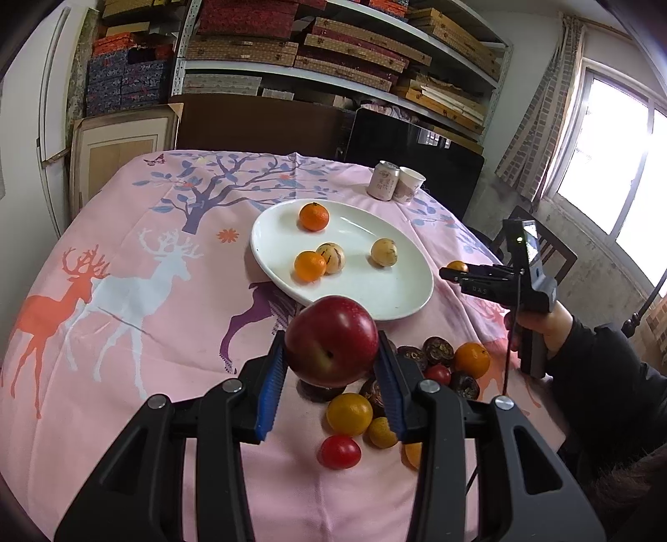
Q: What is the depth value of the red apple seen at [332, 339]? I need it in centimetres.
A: 9.7 centimetres
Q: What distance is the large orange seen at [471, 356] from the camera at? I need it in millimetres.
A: 245 millimetres
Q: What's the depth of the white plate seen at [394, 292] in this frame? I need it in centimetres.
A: 33.9 centimetres
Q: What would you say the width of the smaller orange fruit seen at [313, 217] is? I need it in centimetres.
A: 4.5 centimetres
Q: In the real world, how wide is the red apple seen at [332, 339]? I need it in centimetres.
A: 4.0 centimetres
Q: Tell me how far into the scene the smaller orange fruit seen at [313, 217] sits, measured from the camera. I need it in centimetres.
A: 37.7 centimetres
